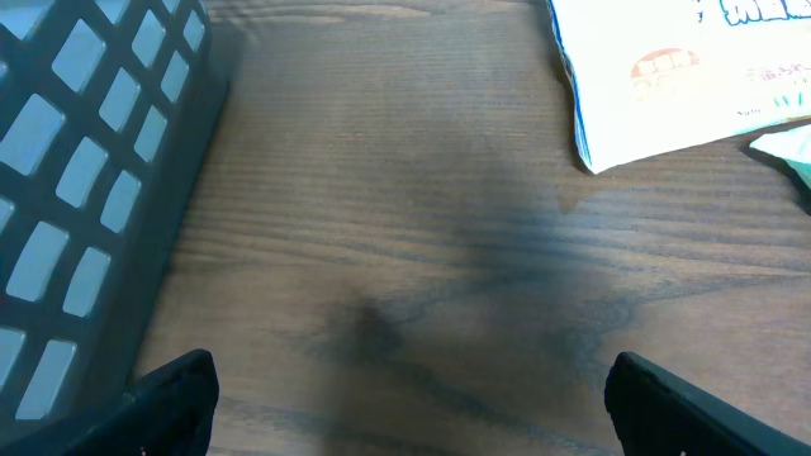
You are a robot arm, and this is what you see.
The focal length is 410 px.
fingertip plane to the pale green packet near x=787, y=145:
113mm
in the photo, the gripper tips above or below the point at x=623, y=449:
Above
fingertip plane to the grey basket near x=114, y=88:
99mm
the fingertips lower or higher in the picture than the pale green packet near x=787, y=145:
Lower
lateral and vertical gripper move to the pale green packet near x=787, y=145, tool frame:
Right: 173mm, up: 25mm
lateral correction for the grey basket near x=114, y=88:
Left
